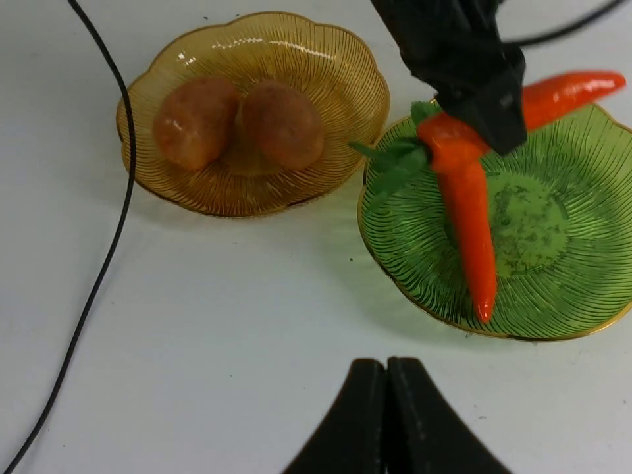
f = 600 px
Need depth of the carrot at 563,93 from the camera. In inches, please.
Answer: ~15.8 inches
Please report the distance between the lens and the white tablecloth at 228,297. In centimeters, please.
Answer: ~50.4 centimeters
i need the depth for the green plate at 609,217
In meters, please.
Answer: ~0.485 meters
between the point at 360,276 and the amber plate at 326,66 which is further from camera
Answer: The amber plate at 326,66
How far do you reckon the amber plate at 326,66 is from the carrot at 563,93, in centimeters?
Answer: ~26.4 centimeters
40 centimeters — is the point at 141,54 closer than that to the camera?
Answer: No
